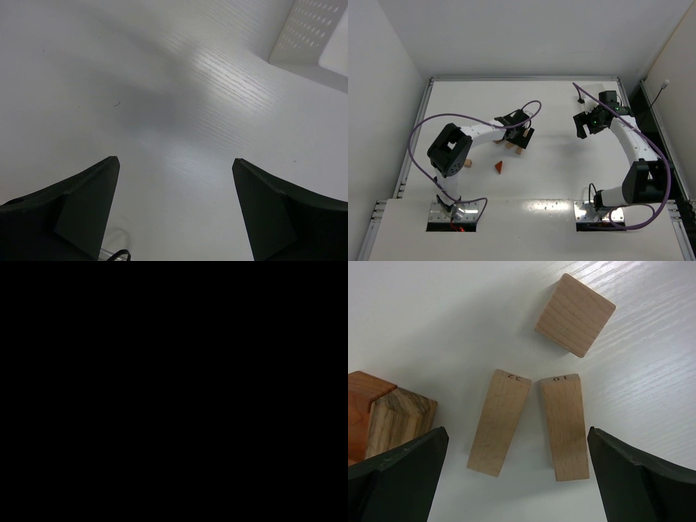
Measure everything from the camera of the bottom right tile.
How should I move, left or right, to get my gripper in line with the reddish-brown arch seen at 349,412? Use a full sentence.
Relative to the end effector, the reddish-brown arch seen at 349,412 falls on the left.
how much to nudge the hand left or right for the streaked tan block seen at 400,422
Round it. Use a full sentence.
The lateral offset of the streaked tan block seen at 400,422 from the gripper fingertips is 7 cm to the left.
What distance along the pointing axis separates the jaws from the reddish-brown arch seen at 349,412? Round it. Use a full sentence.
In the gripper's forward direction, the gap from the tips to the reddish-brown arch seen at 349,412 measures 2 cm.
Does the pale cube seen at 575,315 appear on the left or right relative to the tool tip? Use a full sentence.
Measured against the claw, the pale cube seen at 575,315 lies right.
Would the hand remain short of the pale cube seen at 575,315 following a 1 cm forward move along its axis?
yes
